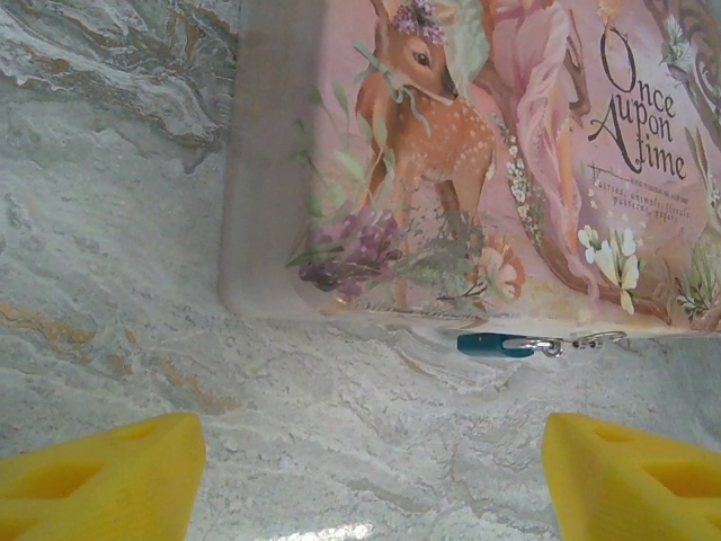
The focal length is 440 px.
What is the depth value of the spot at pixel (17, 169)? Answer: I'd estimate 0.136 m.
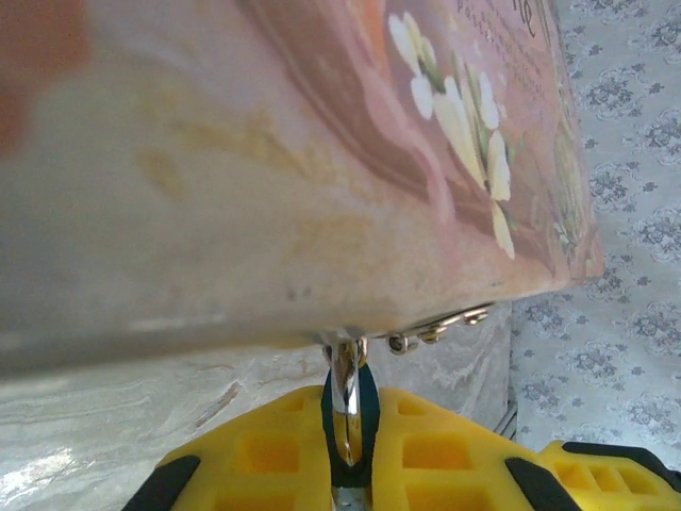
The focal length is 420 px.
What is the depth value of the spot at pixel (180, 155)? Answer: I'd estimate 0.044 m.
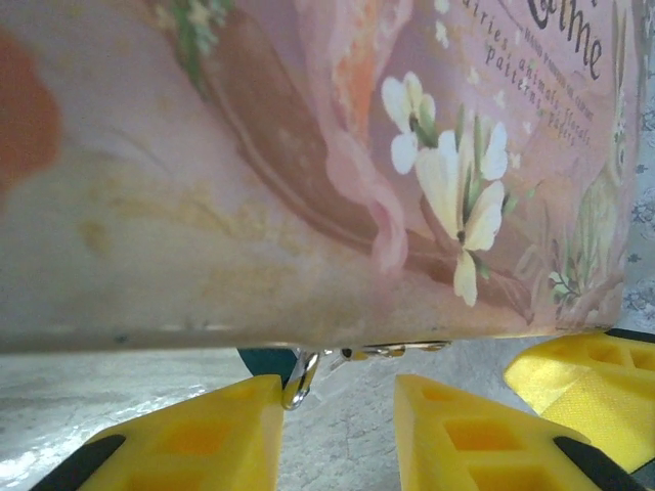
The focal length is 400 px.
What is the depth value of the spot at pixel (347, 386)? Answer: I'd estimate 0.174 m.
